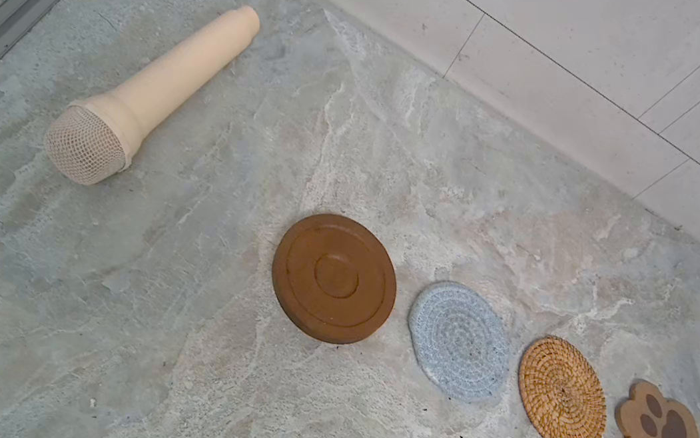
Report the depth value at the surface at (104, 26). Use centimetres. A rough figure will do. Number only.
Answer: 42
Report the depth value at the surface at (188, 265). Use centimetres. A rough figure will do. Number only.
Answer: 34
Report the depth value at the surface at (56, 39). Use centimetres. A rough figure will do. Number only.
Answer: 40
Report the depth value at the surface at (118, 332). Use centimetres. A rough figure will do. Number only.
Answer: 30
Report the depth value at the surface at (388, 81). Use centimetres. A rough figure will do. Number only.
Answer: 53
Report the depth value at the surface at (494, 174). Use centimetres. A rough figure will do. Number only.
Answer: 53
